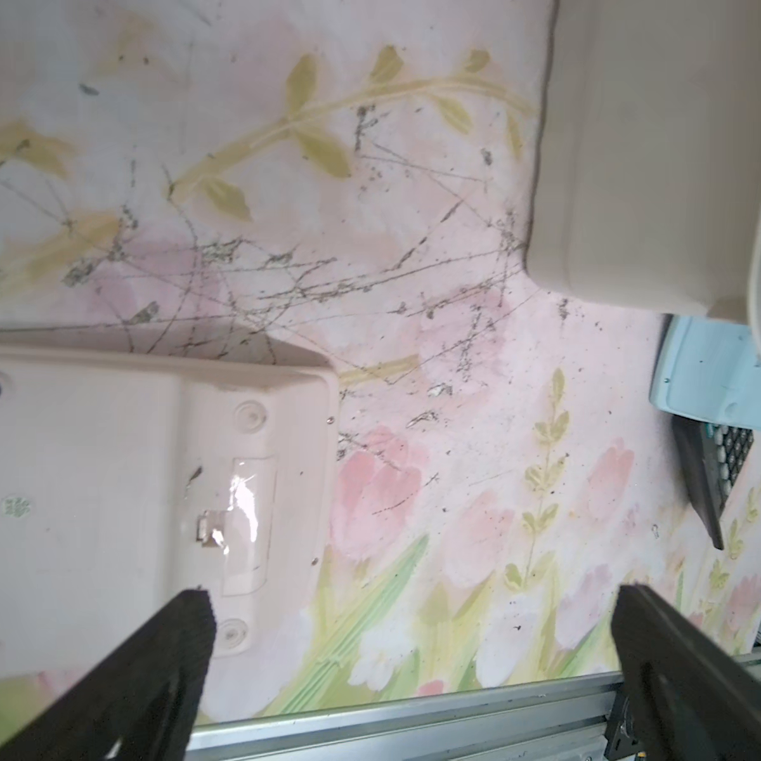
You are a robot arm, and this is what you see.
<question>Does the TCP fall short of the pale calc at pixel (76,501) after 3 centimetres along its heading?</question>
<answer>yes</answer>
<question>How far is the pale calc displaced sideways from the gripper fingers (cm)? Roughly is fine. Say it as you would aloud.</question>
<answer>left by twelve centimetres</answer>
